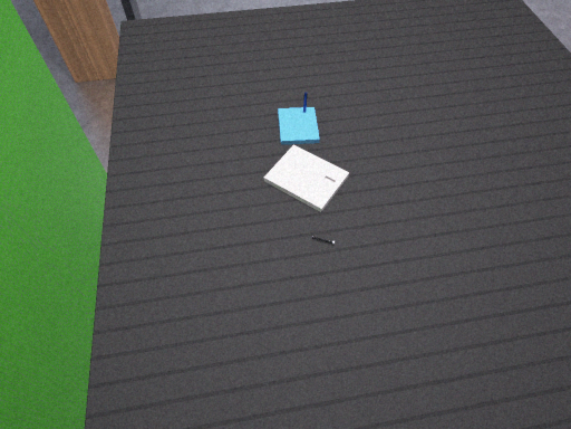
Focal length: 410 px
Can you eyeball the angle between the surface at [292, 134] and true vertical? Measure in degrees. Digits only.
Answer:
88
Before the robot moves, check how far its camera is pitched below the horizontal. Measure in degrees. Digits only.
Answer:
56
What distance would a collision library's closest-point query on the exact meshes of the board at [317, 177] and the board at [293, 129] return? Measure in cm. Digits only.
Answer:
1.0
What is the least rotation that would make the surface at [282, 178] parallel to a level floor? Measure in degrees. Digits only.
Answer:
0
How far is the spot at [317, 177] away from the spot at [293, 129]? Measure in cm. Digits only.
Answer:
11.0
